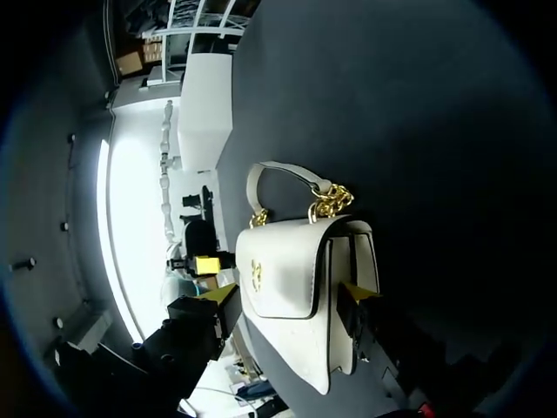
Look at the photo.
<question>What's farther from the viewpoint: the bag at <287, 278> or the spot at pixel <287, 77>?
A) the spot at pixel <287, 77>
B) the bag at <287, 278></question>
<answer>A</answer>
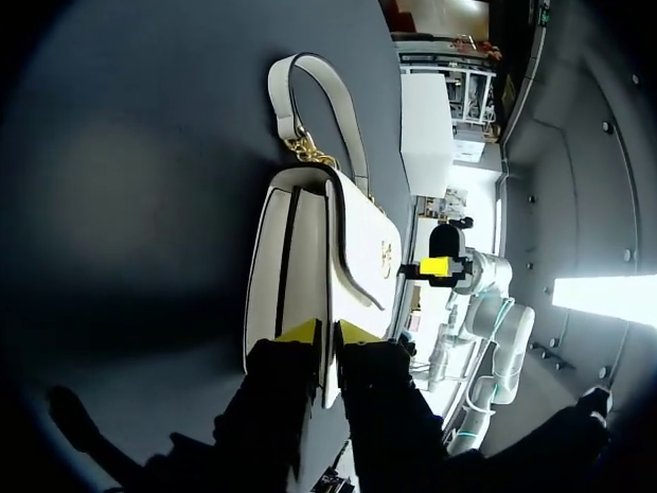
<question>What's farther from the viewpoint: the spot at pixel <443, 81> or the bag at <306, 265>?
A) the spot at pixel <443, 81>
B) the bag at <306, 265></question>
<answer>A</answer>
